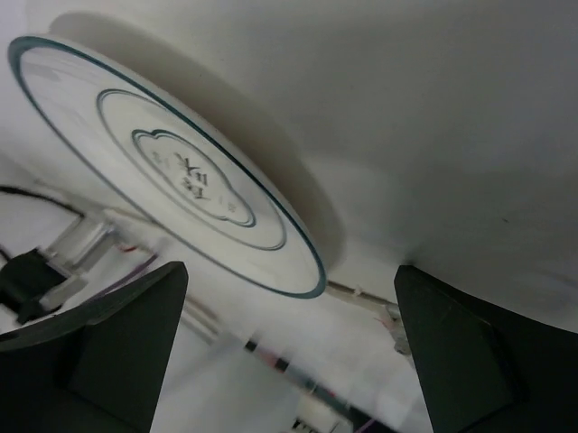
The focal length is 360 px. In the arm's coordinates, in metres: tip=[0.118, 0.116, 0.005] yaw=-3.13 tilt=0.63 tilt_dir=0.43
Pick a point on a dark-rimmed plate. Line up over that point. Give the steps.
Dark-rimmed plate: pixel (181, 172)
Going straight down, the gripper lands at: (321, 225)
Error right in the image ≈ -0.079 m
Error up in the image ≈ -0.012 m, ignoring height (the point only appears above the landing spot because of the viewpoint)
Image right, in the arm's axes = (cos(yaw), sin(yaw)) = (cos(-3.13), sin(-3.13)) = (-1.000, -0.012)
Image up, in the arm's axes = (-sin(yaw), cos(yaw)) = (0.012, -1.000)
Move = error right × image right + error up × image up = -0.079 × (-1.000, -0.012) + (-0.012) × (0.012, -1.000) = (0.079, 0.013) m
New position = tip + move = (0.118, 0.116) + (0.079, 0.013) = (0.197, 0.129) m
Length of the move = √(0.079² + 0.013²) = 0.080 m
Lined up before the move (within 0.02 m)? 0.080 ≥ 0.02, so no
